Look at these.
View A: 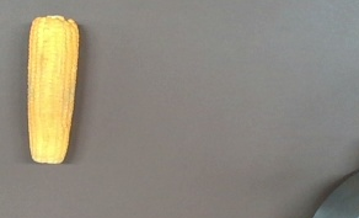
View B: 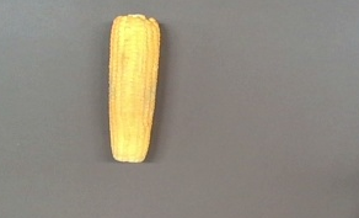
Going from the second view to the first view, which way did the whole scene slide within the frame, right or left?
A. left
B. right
A

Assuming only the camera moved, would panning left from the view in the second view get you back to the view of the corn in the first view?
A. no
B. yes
A

